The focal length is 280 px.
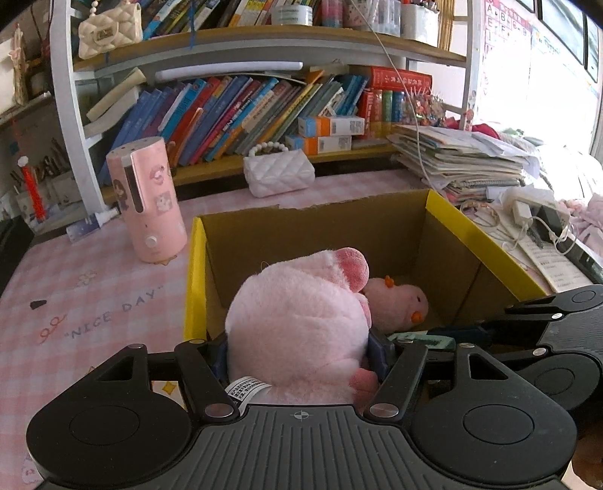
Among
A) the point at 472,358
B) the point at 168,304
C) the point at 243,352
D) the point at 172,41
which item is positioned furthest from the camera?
the point at 172,41

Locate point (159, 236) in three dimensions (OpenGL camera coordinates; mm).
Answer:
(-197, 33, -350)

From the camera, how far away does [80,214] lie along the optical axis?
0.518 meters

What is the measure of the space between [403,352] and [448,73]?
44.50 inches

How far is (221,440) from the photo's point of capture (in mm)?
49

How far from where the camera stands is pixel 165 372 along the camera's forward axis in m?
0.085

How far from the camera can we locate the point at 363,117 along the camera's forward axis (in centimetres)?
63.5

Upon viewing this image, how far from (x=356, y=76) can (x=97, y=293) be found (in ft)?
2.338

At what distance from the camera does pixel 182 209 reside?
0.495m

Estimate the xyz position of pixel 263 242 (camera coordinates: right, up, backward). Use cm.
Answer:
(-3.7, 1.6, -26.2)

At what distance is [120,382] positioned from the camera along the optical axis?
0.063 metres

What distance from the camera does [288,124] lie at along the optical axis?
59.1 cm

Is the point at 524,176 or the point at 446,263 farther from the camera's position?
the point at 524,176

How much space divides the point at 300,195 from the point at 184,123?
0.982 ft

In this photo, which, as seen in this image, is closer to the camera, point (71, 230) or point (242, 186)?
point (71, 230)

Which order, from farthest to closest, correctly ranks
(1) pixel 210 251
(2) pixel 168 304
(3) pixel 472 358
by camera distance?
(2) pixel 168 304
(1) pixel 210 251
(3) pixel 472 358

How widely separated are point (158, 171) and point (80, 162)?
0.873ft

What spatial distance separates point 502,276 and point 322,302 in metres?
0.178

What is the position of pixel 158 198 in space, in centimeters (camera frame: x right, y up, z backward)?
(-18.8, 8.1, -32.5)

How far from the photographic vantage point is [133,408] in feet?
0.178

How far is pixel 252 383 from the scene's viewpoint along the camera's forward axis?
0.305 ft

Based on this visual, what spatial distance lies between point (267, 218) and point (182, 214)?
1.003ft

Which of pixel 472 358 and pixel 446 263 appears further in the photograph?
pixel 446 263
